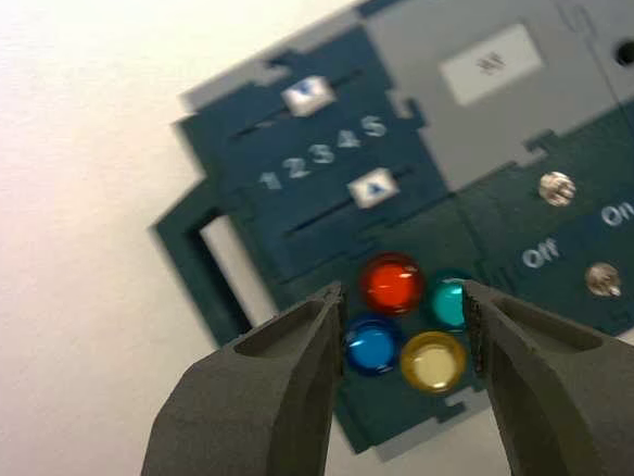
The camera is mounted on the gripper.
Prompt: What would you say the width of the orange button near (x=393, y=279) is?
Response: 29 millimeters.

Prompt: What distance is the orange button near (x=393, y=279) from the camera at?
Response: 232 millimeters.

